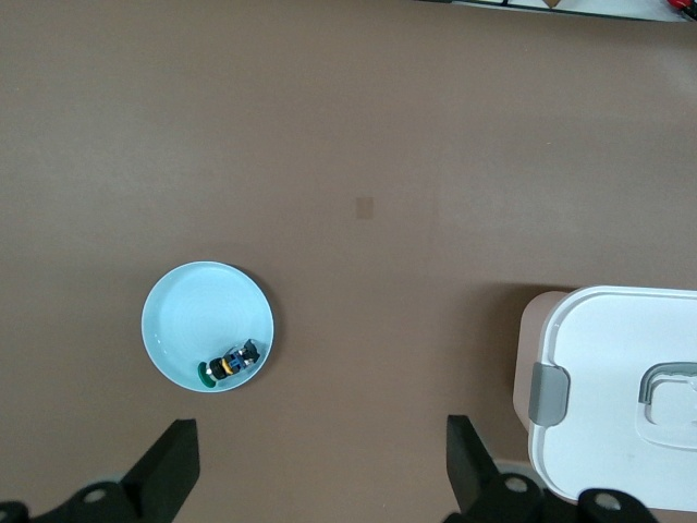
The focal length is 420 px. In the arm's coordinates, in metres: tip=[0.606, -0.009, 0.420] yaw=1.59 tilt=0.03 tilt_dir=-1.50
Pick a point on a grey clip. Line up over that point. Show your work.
Grey clip: at (550, 393)
Going straight down, the gripper lands at: (353, 283)
Error right in the image ≈ 0.209 m
Error up in the image ≈ -0.102 m
Image right, in the arm's axes = (cos(yaw), sin(yaw)) = (cos(1.59), sin(1.59)) = (-0.019, 1.000)
Image up, in the arm's axes = (-sin(yaw), cos(yaw)) = (-1.000, -0.019)
Move = error right × image right + error up × image up = 0.209 × (-0.019, 1.000) + (-0.102) × (-1.000, -0.019) = (0.098, 0.211) m
Goal = tip + move = (0.606, -0.009) + (0.098, 0.211) = (0.704, 0.202) m
Distance to move = √(0.098² + 0.211²) = 0.233 m
Already lined up (within 0.02 m)? 0.233 ≥ 0.02, so no
